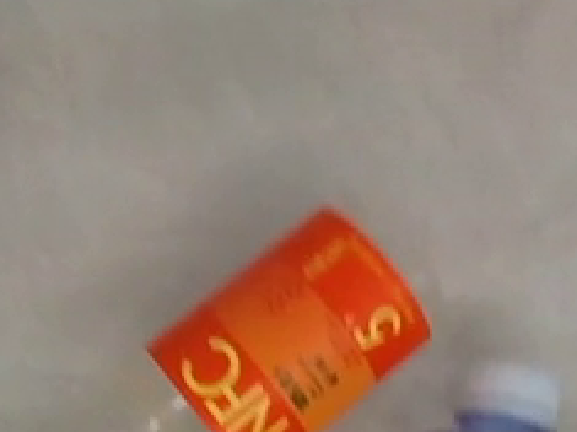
The white cap at x=504, y=389, when compared with the orange-label bottle in the photo, sits on the right.
The vertical direction in the picture that takes the white cap at x=504, y=389 to the orange-label bottle is up.
